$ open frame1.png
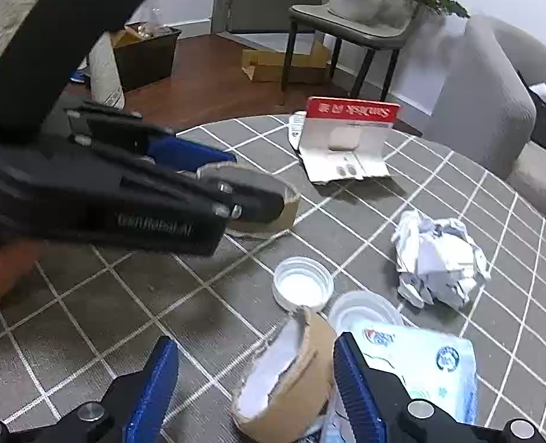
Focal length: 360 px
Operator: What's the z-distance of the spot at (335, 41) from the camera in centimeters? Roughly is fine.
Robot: 158cm
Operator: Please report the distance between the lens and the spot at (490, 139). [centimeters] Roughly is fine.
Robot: 73cm
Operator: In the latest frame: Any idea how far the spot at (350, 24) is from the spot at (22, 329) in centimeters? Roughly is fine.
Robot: 138cm
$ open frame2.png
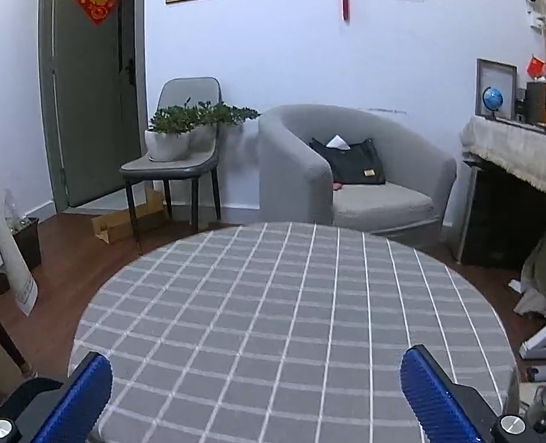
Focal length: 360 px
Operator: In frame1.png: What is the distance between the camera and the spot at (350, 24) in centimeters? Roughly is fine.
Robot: 119cm
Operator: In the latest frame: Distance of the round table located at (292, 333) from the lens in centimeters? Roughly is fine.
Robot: 35cm
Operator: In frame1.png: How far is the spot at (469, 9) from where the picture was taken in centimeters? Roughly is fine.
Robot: 117cm
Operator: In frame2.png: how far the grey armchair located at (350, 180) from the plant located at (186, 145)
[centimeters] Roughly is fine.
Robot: 79cm
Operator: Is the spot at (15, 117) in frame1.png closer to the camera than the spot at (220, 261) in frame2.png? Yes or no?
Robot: Yes
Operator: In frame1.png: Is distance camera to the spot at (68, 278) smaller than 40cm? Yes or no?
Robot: Yes
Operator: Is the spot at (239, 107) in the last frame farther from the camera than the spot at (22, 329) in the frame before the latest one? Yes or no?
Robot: Yes
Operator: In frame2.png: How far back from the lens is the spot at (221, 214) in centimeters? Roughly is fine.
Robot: 207cm
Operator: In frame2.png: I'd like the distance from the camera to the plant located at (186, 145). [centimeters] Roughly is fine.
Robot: 168cm
